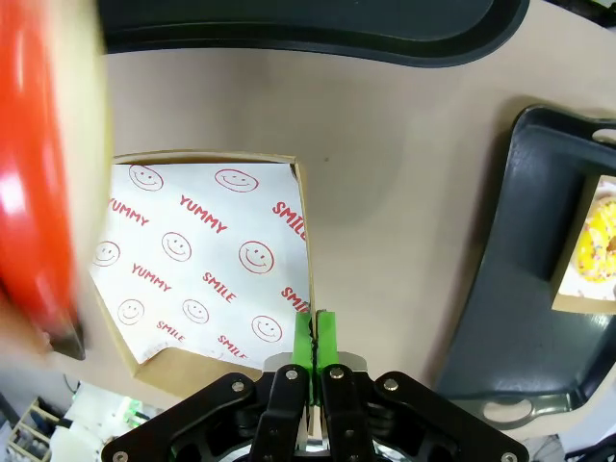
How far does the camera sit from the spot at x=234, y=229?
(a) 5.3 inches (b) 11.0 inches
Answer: (a)
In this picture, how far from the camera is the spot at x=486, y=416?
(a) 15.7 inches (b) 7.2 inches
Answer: (a)
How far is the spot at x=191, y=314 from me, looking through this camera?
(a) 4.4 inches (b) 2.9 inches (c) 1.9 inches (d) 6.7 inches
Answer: (d)
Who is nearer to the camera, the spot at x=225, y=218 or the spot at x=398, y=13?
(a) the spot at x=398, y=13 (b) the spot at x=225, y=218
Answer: (b)
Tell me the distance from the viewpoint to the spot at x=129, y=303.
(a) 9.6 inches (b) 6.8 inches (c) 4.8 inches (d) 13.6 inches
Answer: (b)
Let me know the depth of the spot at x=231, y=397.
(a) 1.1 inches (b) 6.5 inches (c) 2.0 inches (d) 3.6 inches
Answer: (d)
